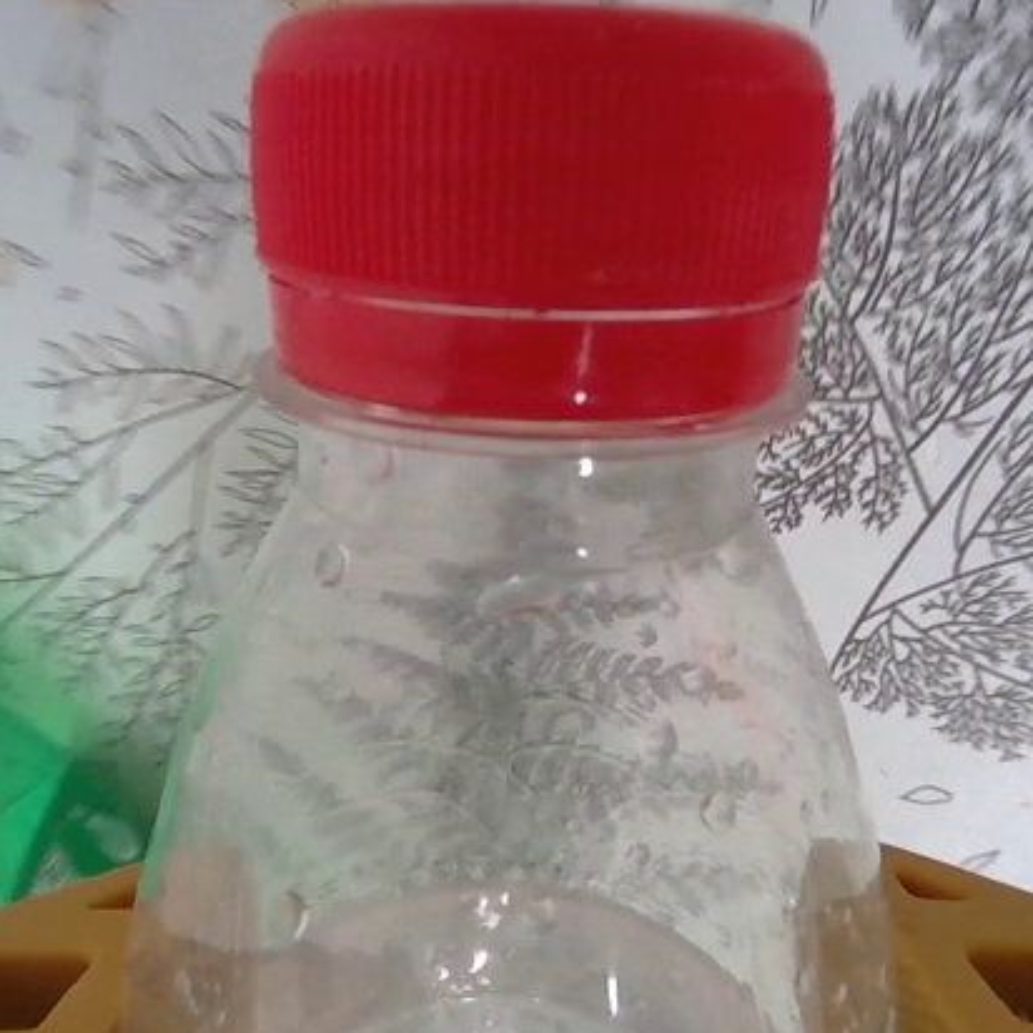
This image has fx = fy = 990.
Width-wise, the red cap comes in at 2.5 cm.
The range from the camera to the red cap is 6.0 cm.
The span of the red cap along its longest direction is 4.1 cm.
